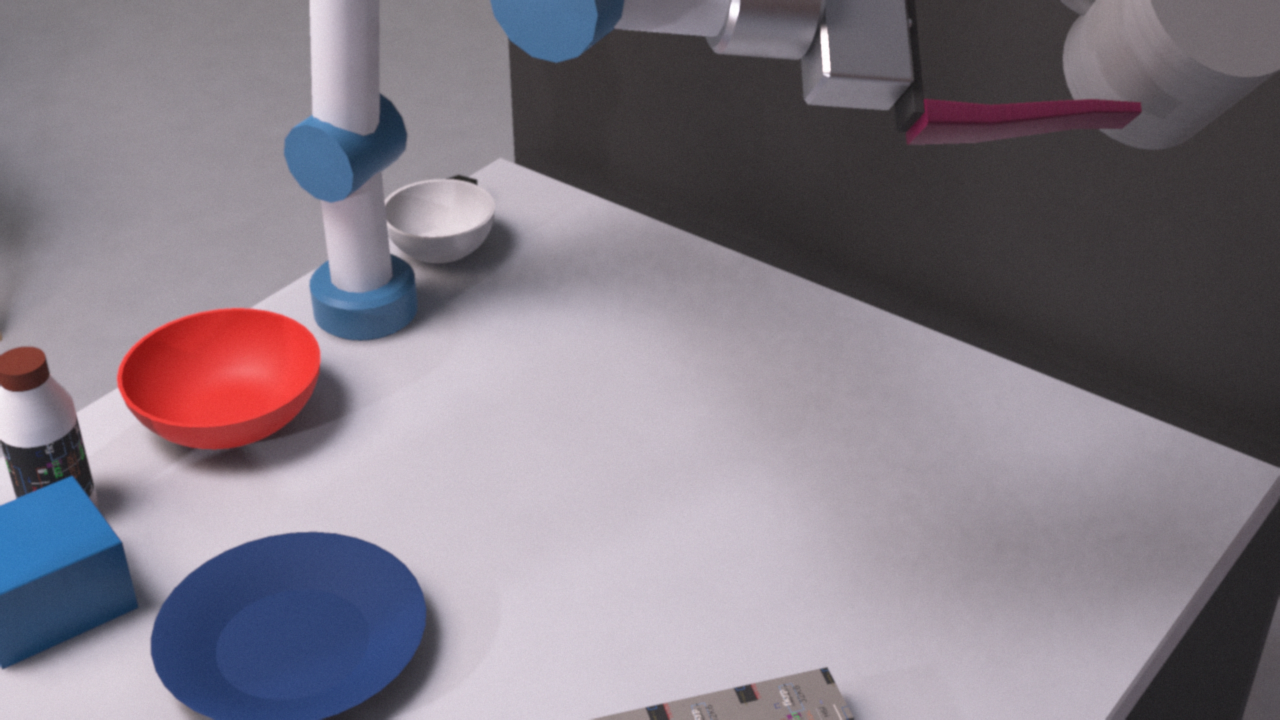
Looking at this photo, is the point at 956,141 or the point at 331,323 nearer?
the point at 956,141

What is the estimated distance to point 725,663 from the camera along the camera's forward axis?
3.315 feet

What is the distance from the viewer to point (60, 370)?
2583mm

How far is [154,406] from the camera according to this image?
3.898ft

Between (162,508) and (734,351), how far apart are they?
42.1 cm

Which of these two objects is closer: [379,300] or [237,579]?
[237,579]

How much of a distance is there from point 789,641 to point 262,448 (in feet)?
1.29

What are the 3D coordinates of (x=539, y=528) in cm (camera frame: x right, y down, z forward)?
(-6.5, 10.9, 110.6)

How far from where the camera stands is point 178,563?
1081 millimetres

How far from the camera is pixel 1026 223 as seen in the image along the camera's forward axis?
1224mm

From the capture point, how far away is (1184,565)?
1.08 meters

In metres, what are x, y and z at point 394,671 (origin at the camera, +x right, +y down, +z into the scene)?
(-0.141, 0.178, 0.979)

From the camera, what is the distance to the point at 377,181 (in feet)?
4.01

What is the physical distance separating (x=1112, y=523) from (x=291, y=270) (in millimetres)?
1924

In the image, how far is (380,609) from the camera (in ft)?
3.40

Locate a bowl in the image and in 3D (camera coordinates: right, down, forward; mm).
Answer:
[439,219], at (-164, -115, 1395)

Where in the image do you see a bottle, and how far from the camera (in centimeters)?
(39,426), 105.5 centimeters

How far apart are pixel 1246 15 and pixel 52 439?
734 mm
